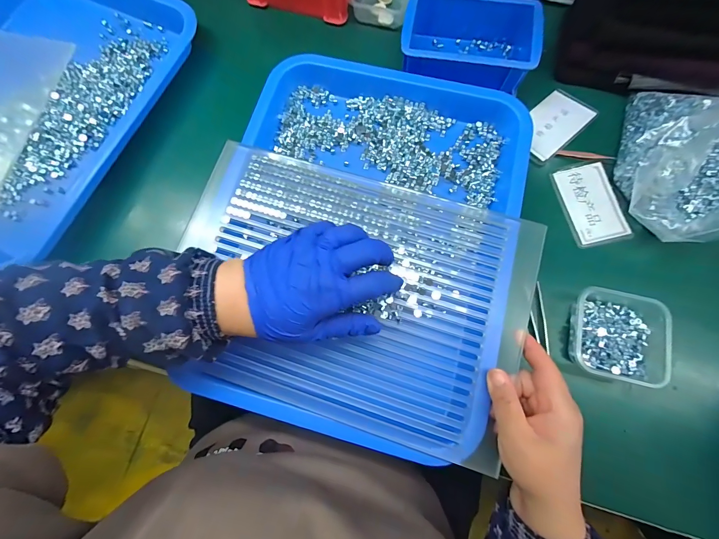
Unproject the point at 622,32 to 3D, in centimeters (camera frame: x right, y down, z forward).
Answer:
(27.3, -24.5, 32.6)

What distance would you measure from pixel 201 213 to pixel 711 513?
544mm

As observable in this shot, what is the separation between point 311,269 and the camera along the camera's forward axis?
0.228 metres

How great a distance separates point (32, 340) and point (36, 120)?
1.106 ft

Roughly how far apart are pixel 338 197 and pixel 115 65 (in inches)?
14.05

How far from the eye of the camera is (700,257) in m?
0.339

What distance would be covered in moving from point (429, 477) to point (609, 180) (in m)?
0.499

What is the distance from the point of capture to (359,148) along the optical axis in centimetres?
37.1

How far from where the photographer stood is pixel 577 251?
0.340m

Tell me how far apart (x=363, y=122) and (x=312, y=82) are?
3.35 inches

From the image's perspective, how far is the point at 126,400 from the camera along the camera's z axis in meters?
1.079

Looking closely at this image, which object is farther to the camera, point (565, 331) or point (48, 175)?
point (48, 175)

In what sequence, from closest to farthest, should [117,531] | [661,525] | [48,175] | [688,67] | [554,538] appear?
[117,531] → [554,538] → [661,525] → [688,67] → [48,175]

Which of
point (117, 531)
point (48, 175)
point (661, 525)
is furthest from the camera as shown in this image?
point (48, 175)

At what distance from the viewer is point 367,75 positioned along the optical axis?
371 millimetres

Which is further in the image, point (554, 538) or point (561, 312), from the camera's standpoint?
point (561, 312)

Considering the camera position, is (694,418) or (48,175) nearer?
(694,418)

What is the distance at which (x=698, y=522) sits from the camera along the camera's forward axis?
0.909ft

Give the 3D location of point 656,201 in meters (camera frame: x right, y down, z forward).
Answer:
(0.309, -0.071, 0.327)

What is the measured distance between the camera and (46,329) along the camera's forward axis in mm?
194

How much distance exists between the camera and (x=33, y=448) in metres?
0.198

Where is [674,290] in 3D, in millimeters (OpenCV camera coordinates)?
(341, 23, 340)

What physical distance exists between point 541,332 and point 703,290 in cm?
19.2
